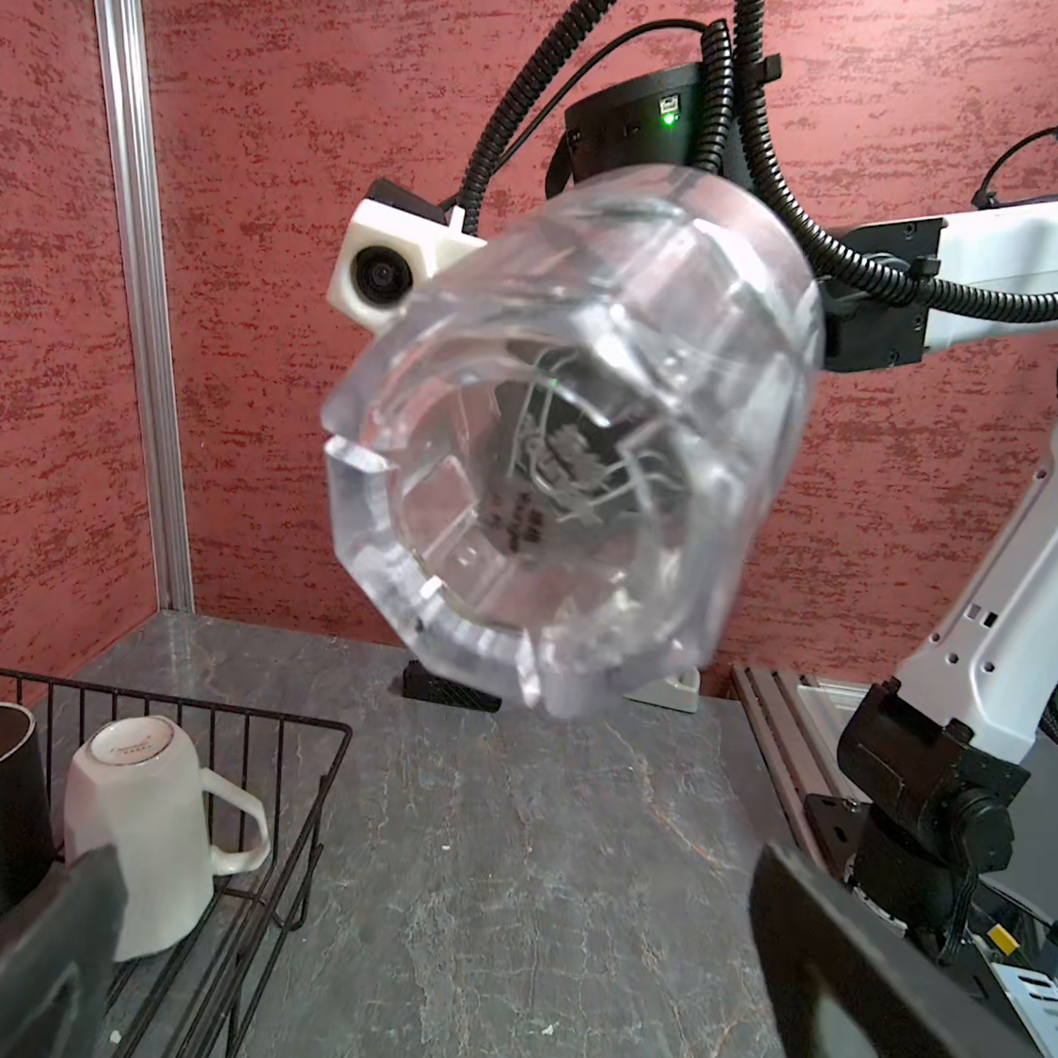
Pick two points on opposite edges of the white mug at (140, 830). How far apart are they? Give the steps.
True size ≈ 12.2 cm
Edge pixels: (73, 759), (208, 902)
Size in the image = √((208 − 73)² + (902 − 759)²) = 197 px
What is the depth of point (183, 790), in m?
0.374
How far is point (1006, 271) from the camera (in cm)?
27.3
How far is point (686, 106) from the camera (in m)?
0.236
